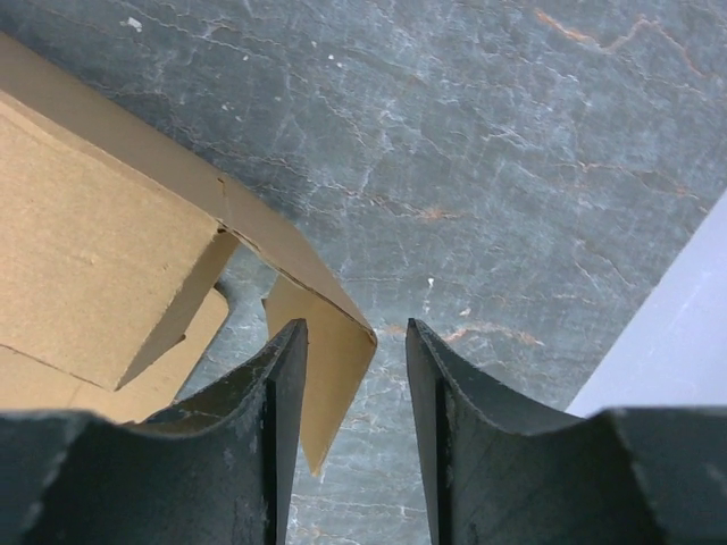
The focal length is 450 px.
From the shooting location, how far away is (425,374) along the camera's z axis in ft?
0.36

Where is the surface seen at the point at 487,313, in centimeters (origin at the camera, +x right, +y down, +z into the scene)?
(11.3, 3.6, 39.6)

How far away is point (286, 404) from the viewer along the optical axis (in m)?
0.11

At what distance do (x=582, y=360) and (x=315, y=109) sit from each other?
361 mm

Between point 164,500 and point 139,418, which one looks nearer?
point 164,500

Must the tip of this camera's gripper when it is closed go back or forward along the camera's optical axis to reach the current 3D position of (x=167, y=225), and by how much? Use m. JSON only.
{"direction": "back", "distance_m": 0.031}

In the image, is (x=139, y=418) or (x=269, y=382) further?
(x=139, y=418)

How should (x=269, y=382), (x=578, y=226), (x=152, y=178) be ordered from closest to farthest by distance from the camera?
(x=269, y=382)
(x=152, y=178)
(x=578, y=226)

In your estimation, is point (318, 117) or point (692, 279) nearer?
point (318, 117)

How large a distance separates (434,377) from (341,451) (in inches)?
12.79

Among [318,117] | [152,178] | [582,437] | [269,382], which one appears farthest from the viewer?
[318,117]

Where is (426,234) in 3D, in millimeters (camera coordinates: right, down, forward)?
(52, -31, 353)

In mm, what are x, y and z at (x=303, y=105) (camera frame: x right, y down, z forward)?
(-38, -112, 296)

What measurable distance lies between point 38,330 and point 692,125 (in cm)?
51.3

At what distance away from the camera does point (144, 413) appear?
0.32 meters

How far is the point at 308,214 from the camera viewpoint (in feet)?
1.04

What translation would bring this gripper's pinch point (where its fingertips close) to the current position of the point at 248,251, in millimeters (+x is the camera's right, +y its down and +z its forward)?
(-78, -34, 164)

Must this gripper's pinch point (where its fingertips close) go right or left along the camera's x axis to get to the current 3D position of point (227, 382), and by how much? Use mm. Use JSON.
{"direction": "left", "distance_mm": 26}

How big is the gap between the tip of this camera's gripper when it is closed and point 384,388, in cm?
25.0

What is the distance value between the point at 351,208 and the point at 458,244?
0.10 m

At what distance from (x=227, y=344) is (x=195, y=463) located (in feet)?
0.95

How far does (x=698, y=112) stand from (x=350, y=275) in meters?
0.36

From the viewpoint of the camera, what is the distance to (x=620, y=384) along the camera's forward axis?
0.47 metres

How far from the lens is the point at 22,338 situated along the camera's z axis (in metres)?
0.12

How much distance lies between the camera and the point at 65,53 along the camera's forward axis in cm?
24.7

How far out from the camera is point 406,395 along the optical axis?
39.4cm

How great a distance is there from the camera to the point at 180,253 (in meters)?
0.12
